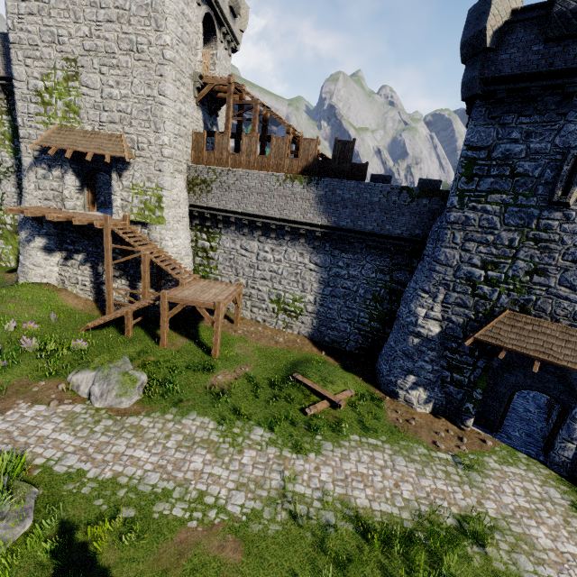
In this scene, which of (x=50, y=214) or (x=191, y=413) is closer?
(x=191, y=413)

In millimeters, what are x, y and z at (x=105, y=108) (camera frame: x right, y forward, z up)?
(-10702, 16828, 10491)

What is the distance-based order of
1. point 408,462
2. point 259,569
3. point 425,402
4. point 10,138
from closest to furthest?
point 259,569, point 408,462, point 425,402, point 10,138

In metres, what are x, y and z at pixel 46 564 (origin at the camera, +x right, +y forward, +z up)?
(-5.63, 6.71, -6.42)

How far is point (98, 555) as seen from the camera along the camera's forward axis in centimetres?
700

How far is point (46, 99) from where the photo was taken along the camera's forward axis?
56.1ft

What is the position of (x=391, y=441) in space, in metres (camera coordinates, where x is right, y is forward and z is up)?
(4.28, 11.95, -6.33)

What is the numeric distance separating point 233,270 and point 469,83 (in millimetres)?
15695

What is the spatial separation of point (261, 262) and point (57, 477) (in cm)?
1399

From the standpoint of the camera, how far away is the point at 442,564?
776 cm

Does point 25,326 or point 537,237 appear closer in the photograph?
point 537,237

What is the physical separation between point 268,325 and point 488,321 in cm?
1276

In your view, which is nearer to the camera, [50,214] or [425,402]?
[425,402]

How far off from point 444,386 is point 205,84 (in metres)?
23.2

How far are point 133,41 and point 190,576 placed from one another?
2304 cm

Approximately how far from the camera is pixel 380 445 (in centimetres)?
1163

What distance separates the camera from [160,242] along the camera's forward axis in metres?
18.4

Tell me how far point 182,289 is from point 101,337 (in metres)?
5.34

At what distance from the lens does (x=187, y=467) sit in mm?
9562

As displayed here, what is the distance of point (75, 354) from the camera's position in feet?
47.8

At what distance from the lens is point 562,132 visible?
1034 centimetres

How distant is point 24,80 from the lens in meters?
17.0

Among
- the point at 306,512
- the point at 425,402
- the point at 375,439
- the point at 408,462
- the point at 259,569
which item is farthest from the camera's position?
the point at 425,402
